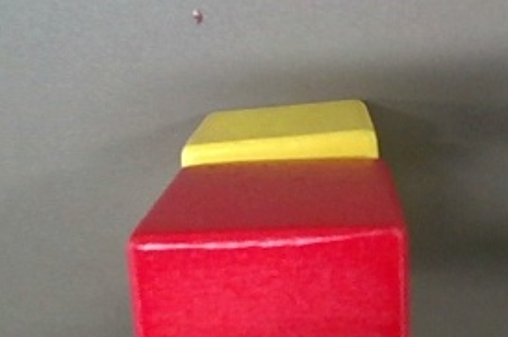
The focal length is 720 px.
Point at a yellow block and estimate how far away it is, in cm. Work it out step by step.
Pixel: (282, 132)
Opposite edges: (190, 137), (376, 129)
Span in pixels = √((376 - 190)² + (137 - 129)²) = 186 px
True span ≈ 4.8 cm
Distance from the camera = focal length × true span / span in pixels = 720 × 4.8 / 186 = 18.6 cm
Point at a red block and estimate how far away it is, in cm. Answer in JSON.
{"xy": [271, 313], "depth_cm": 12.7}
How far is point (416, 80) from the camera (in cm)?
21.8
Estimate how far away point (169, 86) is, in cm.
21.6
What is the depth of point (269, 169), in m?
0.17
